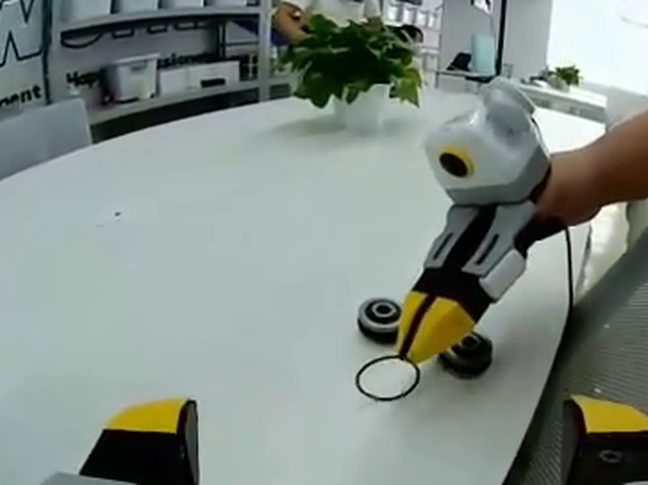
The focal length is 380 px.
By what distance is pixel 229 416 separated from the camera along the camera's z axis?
0.811 feet

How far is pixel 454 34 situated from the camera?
4.851 m

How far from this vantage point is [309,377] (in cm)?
27.9

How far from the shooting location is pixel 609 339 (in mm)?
255

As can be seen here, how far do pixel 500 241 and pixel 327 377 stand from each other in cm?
16.2

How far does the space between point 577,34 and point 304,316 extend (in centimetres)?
564.2

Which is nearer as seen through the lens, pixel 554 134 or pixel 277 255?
pixel 277 255

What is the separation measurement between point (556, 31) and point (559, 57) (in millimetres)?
412

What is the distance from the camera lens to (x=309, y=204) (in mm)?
555

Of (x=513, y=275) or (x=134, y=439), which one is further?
(x=513, y=275)

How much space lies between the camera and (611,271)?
0.978ft

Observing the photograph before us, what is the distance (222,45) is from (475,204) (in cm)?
306.5

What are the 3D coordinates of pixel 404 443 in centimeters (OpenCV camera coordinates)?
(4.8, 13.5, 22.3)

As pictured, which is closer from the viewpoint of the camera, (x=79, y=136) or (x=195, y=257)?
(x=195, y=257)

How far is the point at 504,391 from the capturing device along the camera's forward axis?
0.819 feet

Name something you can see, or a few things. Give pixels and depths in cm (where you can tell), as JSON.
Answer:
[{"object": "ring", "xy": [388, 377]}, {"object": "potted plant", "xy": [352, 65], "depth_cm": 84.4}]

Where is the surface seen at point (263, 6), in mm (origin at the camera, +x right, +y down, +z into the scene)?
(-490, -1607, 2233)

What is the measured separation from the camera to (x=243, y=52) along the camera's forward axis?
9.386 feet
